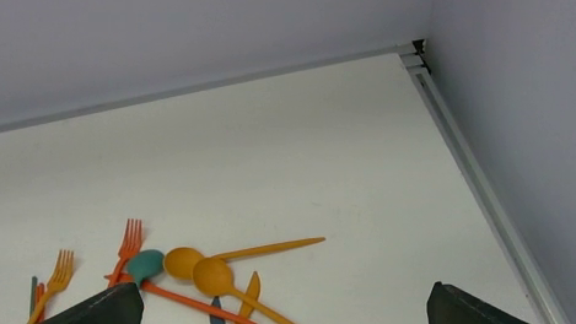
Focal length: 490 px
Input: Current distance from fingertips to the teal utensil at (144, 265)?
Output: My estimate: 41cm.
